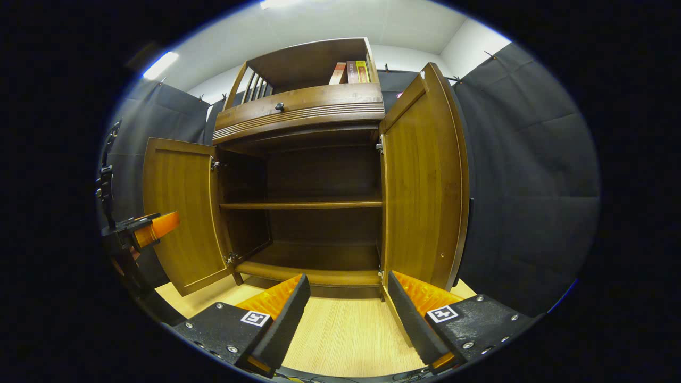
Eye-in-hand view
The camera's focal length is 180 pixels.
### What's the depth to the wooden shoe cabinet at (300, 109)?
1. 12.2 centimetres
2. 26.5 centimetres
2. 26.5 centimetres

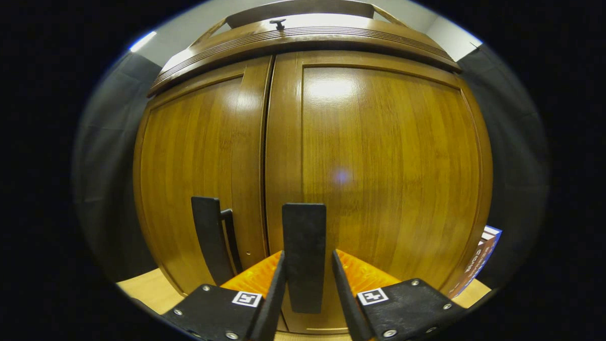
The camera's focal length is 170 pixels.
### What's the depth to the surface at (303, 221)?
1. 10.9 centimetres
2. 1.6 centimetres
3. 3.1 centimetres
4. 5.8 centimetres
1. 10.9 centimetres

